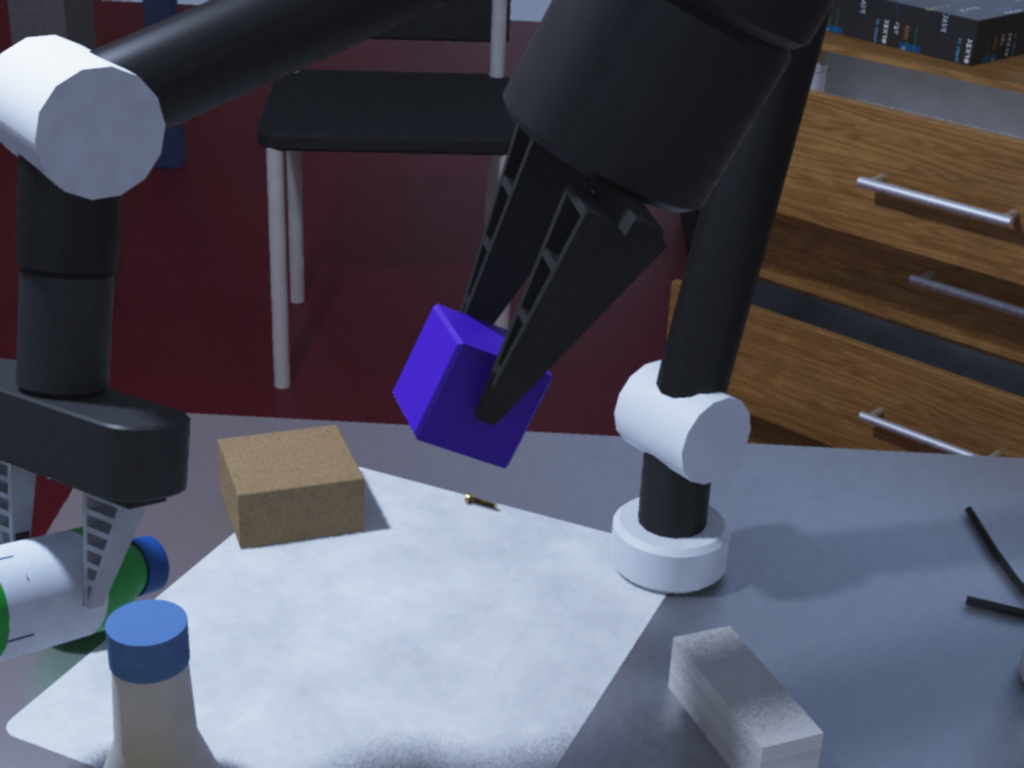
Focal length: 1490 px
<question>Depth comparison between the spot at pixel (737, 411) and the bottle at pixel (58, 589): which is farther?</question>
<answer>spot at pixel (737, 411)</answer>
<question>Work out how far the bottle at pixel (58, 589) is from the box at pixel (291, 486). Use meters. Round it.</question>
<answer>0.32</answer>
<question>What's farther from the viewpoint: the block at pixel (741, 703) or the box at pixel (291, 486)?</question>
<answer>box</answer>
